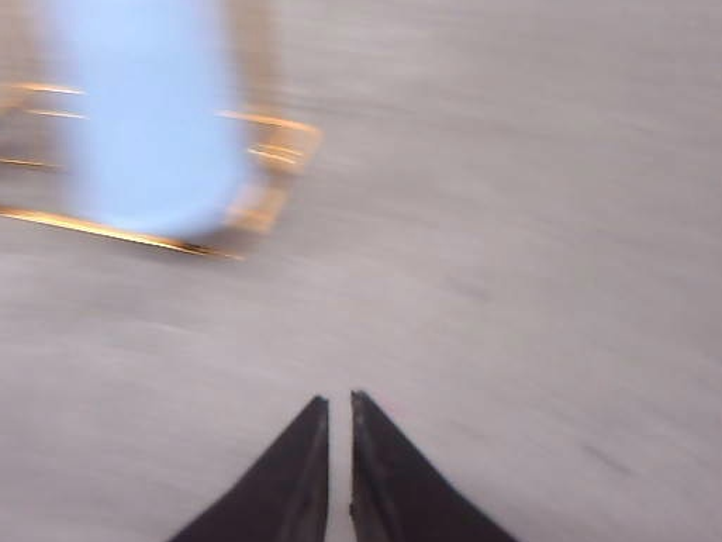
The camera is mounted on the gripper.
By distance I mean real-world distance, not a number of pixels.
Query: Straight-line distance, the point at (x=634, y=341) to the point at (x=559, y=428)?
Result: ~2.4 inches
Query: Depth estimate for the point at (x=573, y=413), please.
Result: ~10.5 inches
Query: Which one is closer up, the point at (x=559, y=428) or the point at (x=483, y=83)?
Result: the point at (x=559, y=428)
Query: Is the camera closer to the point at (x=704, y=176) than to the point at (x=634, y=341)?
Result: no
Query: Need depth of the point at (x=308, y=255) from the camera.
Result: ~13.0 inches
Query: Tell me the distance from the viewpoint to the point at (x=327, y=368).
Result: ~11.1 inches
